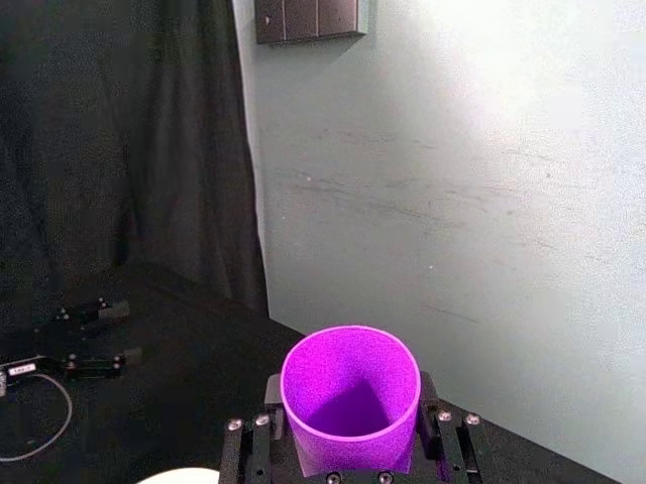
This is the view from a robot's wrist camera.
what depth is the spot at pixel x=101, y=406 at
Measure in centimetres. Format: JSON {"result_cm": 50.2}
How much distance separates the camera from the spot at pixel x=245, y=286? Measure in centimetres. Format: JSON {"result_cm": 105.8}
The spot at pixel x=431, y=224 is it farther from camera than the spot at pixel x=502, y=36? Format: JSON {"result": true}
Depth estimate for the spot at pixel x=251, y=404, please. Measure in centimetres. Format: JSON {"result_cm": 50.1}
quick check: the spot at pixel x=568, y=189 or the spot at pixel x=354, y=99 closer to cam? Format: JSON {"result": "spot at pixel x=568, y=189"}
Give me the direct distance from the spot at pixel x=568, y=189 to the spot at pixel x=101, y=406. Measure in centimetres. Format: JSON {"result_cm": 72.5}
